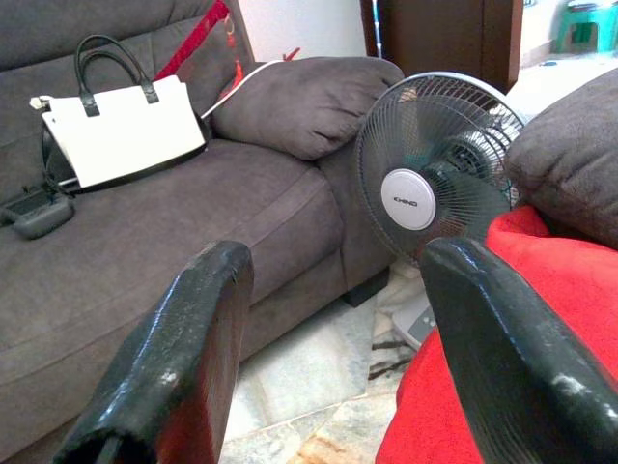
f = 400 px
I'm wondering how far the spot at (362, 337) is from the spot at (413, 403).
(A) 0.971 m (B) 3.553 m (C) 0.508 m (D) 1.858 m
Answer: (C)
Estimate, in the real 3D scene, the distance from the spot at (66, 144) to the spot at (509, 214).
(A) 0.827 m (B) 0.470 m
Answer: (A)
Let me check the distance from the spot at (289, 379) to the spot at (45, 287).
(A) 0.823 m (B) 1.345 m (C) 0.503 m
Answer: (C)
What's the z-distance of the spot at (344, 360) from the camera?
(A) 0.449 m (B) 0.858 m
Answer: (B)
